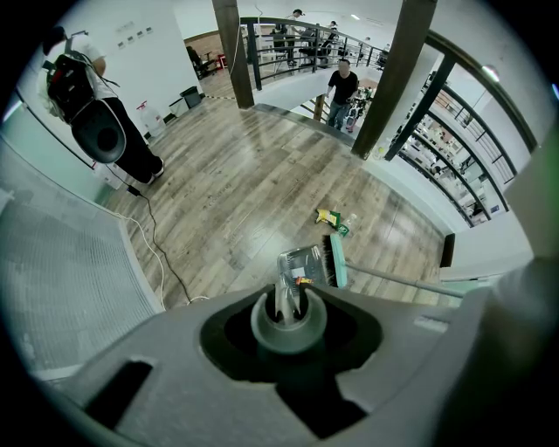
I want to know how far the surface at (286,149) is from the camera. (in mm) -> approximately 1001 mm
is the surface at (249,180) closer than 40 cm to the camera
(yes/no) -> no
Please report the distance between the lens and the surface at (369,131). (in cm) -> approximately 72 cm
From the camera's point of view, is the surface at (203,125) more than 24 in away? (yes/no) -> yes
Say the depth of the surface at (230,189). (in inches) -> approximately 35 in
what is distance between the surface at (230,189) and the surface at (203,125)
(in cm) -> approximately 113 cm
